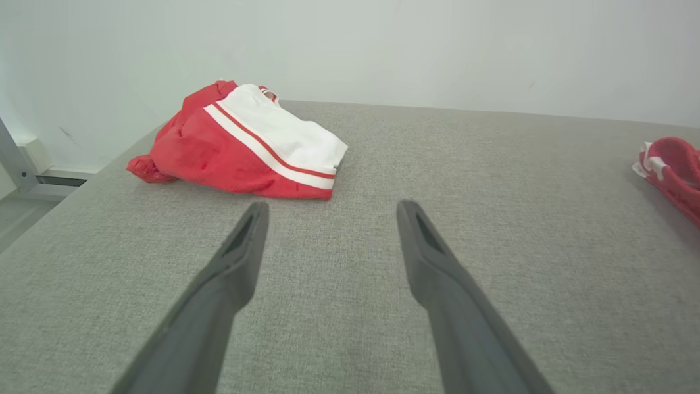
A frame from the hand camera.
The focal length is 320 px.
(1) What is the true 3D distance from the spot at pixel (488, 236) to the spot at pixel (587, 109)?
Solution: approx 22.5 in
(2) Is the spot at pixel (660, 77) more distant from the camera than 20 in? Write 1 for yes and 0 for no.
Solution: 1
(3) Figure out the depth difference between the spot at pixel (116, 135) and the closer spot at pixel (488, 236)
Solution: Just about 19.2 in.
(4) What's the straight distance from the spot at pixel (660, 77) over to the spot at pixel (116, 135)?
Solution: Somewhere around 45.6 in.
